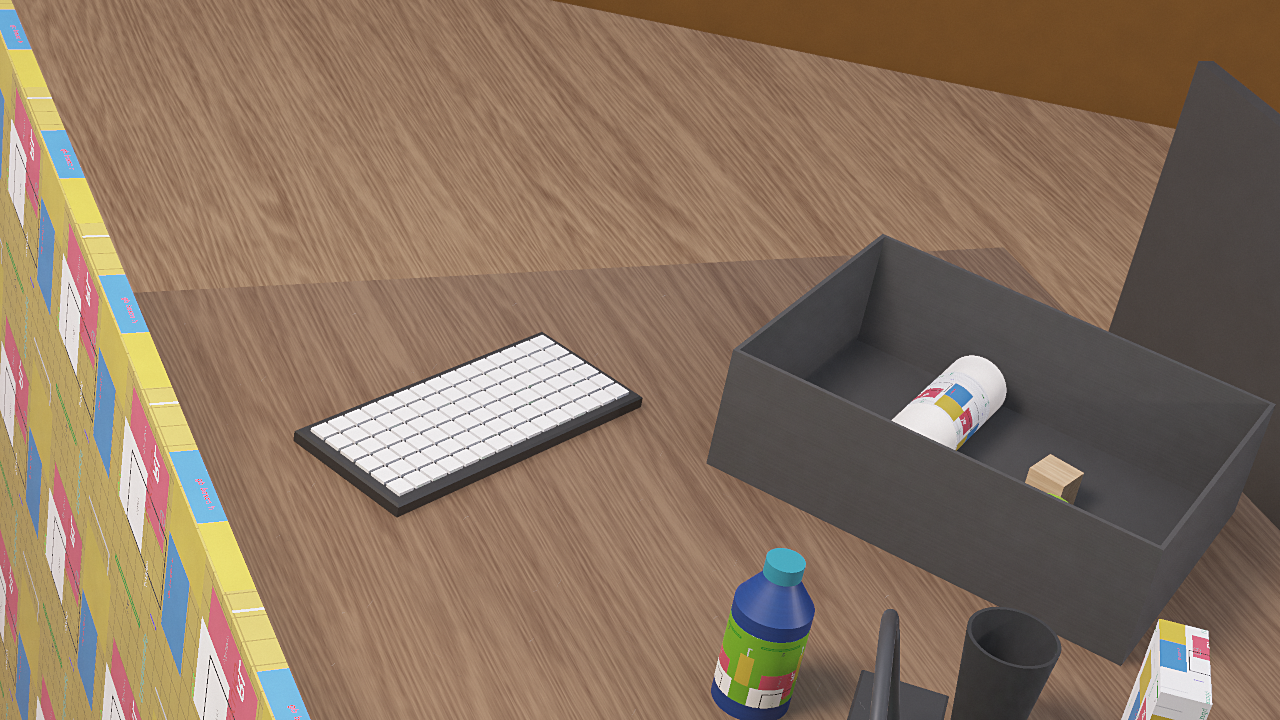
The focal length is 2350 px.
- So how far away from us is the keyboard at <466, 422> in this picture (m)? No need to be exact.
= 2.0
- Compute the norm of the vector from the keyboard at <466, 422> to the point at <857, 348>. Measure in m. No need to be exact.
= 0.4
- Okay, the point at <98, 283> versus the point at <825, 397>: which one's closer to the camera?
= point at <98, 283>
